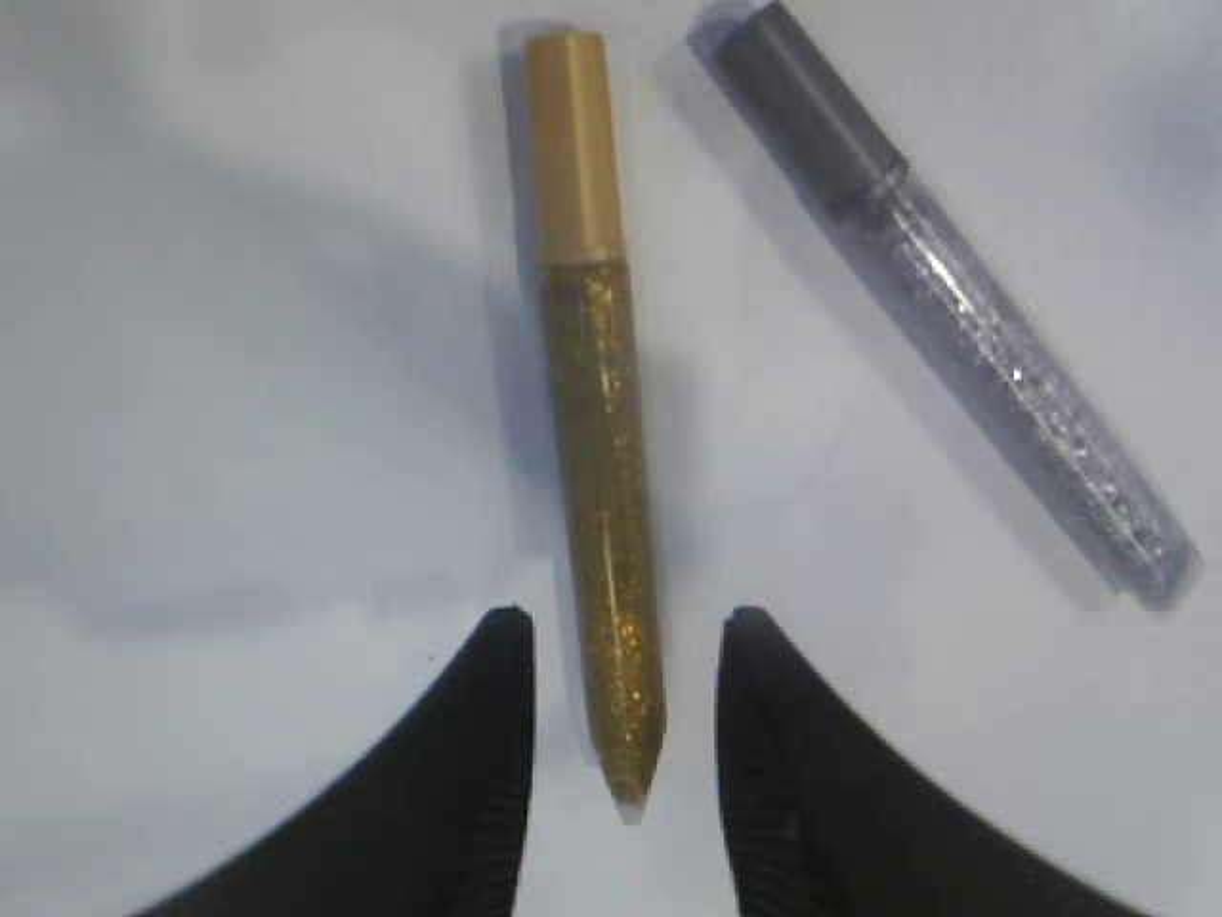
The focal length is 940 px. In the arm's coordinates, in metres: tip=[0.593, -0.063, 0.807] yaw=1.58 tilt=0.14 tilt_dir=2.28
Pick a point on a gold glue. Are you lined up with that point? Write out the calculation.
Gold glue: pixel (596, 423)
Where the gripper would land: (604, 562)
Error right in the image ≈ -0.002 m
Error up in the image ≈ 0.024 m
Image right, in the arm's axes = (cos(yaw), sin(yaw)) = (cos(1.58), sin(1.58)) = (-0.009, 1.000)
Image up, in the arm's axes = (-sin(yaw), cos(yaw)) = (-1.000, -0.009)
Move = error right × image right + error up × image up = -0.002 × (-0.009, 1.000) + 0.024 × (-1.000, -0.009) = (-0.024, -0.002) m
Target = tip + move = (0.593, -0.063) + (-0.024, -0.002) = (0.569, -0.065) m
Distance to move = √((-0.024)² + (-0.002)²) = 0.024 m
Lined up (within 0.02 m)? 0.024 ≥ 0.02, so no
